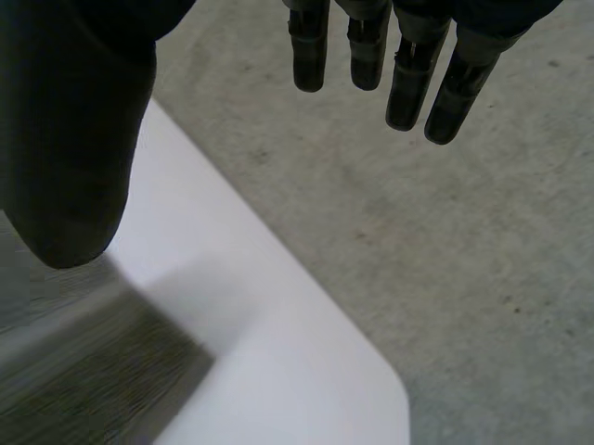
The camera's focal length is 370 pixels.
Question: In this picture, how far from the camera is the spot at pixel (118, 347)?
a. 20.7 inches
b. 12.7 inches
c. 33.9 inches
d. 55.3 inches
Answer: b

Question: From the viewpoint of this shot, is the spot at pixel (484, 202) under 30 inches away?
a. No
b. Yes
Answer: b

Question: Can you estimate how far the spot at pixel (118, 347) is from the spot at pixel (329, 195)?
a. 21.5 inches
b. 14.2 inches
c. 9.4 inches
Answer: b

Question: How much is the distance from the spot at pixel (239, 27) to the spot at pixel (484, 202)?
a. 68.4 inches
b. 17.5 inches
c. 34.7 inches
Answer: b

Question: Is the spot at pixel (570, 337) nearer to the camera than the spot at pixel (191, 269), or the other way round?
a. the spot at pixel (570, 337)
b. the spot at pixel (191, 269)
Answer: b

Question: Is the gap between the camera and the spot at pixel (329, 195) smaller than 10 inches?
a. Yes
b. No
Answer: b

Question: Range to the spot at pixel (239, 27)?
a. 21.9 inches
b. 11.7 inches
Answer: a

